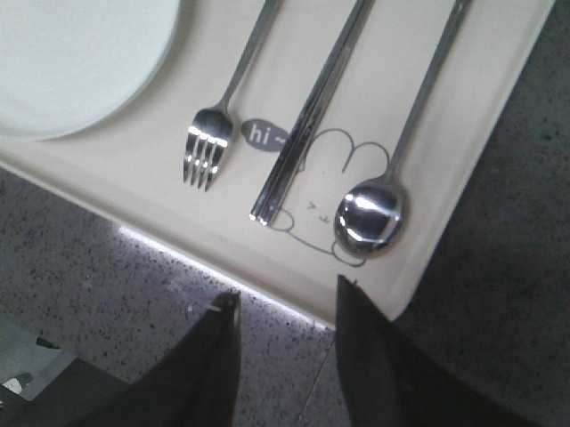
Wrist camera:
- how far left-right is the tray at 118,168 relative to the hand
Reply in plain English.
- Around 10.6cm to the left.
- How far to go forward till I'm level with the spoon? Reply in plain English.
- About 13.0cm along the axis.
- How big is the sideways gap from the hand to the spoon, and which way? Reply in plain English.
- Something like 4.6cm to the right.
- Left/right offset of the white plate at 76,58 with respect to the end effector? Reply in plain English.
- 13.4cm to the left to line up with the white plate at 76,58.
- how much left or right till im lined up with the fork
Reply in plain English.
- Close to 4.5cm to the left.
